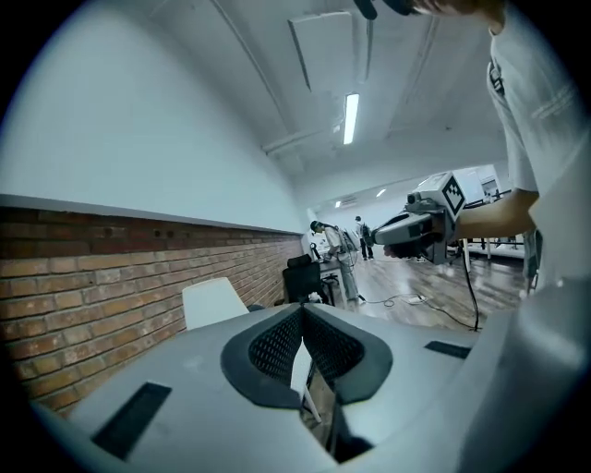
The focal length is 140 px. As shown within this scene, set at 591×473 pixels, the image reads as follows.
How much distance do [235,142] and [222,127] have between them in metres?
0.226

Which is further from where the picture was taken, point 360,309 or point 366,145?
point 366,145

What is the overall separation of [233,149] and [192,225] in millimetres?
887

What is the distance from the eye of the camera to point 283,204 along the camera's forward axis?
7.941 feet

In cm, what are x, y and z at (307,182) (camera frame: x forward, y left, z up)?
(348.3, -25.3, 139.2)

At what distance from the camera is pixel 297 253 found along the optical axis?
2.928 m

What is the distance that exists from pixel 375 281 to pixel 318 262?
1564 millimetres

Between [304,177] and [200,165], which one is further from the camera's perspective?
[304,177]

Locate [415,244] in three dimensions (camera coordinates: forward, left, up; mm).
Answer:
(208, -212, -15)

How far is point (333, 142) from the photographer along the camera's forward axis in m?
2.621

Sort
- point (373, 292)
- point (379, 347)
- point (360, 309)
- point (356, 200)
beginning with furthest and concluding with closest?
point (356, 200)
point (373, 292)
point (360, 309)
point (379, 347)

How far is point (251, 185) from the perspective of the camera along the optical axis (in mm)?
1402

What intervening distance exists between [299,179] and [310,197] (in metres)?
0.575

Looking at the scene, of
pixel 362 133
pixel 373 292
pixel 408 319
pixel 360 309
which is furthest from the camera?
pixel 362 133

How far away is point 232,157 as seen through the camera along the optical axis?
44.39 inches

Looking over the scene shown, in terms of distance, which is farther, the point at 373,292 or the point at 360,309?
the point at 373,292

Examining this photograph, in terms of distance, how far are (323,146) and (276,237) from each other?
2270 mm

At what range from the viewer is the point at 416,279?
194.4 cm

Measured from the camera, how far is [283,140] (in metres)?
2.043

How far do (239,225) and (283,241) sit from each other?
4.060ft

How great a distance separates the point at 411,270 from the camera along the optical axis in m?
2.379

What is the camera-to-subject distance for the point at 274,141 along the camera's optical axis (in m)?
2.047

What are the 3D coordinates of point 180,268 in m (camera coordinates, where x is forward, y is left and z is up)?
(0.607, 0.622, -0.173)
